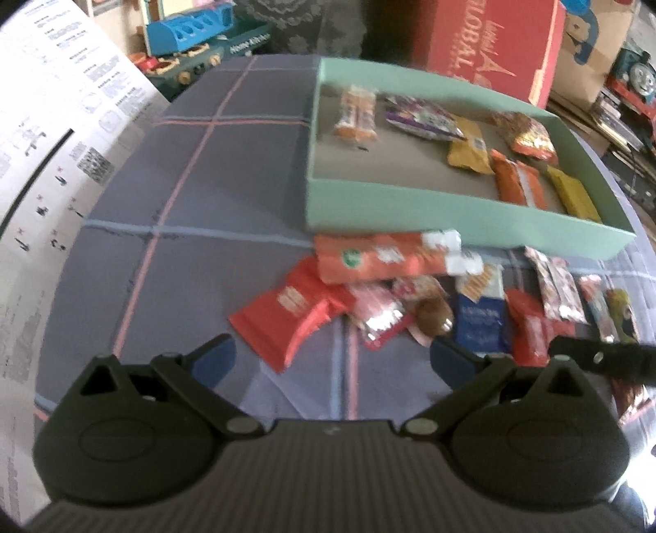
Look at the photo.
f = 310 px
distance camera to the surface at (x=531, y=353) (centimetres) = 18
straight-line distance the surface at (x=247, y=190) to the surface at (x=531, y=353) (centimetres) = 27
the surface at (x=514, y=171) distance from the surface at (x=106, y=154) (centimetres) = 52
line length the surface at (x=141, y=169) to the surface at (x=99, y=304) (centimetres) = 16
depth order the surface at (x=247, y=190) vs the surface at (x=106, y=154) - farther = surface at (x=106, y=154)
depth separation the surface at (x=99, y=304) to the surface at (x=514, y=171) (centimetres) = 10
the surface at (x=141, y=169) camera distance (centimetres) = 27
